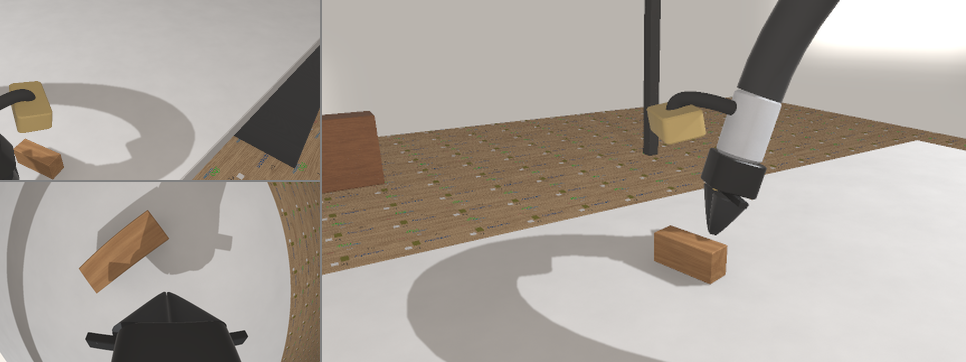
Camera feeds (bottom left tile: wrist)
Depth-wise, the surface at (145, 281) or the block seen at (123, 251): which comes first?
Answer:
the block seen at (123, 251)
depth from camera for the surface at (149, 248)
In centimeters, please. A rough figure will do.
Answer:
9 centimeters
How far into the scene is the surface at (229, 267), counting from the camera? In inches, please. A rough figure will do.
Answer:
5 inches
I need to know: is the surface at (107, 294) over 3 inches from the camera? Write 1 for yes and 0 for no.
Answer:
1
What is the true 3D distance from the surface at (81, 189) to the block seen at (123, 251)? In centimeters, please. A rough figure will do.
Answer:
9 centimeters
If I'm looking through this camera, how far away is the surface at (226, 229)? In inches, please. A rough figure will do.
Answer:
4 inches
